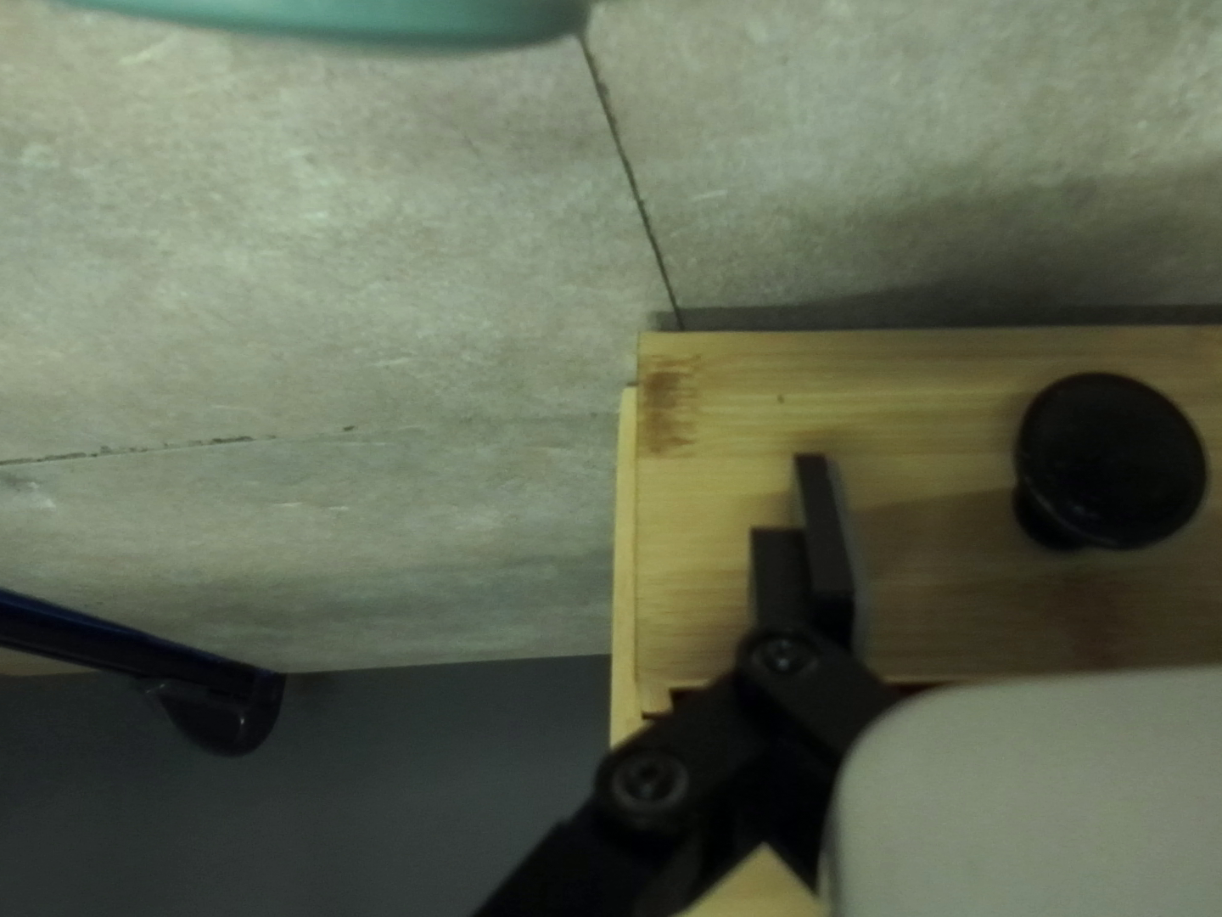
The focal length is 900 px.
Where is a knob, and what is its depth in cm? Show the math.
Pixel: (1112, 449)
Endpoints: (1014, 461), (1207, 461)
Size in the image = 1207 − 1014 = 193 px
True size ≈ 3.4 cm
Distance from the camera = focal length × true size ÷ size in the image = 900 × 3.4 ÷ 193 = 15.9 cm
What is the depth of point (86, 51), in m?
0.126
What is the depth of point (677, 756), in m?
0.098
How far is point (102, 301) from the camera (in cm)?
18.1
